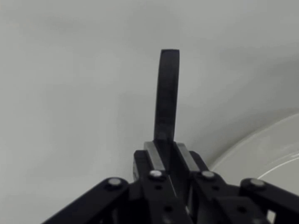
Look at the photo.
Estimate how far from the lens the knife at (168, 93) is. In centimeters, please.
16.7 cm

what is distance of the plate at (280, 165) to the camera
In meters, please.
0.248 m

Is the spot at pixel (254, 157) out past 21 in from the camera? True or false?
false

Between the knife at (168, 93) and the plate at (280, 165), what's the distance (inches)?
5.3 in

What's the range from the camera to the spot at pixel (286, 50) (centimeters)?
22.3 cm

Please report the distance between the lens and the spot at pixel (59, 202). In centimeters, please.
23.8 cm

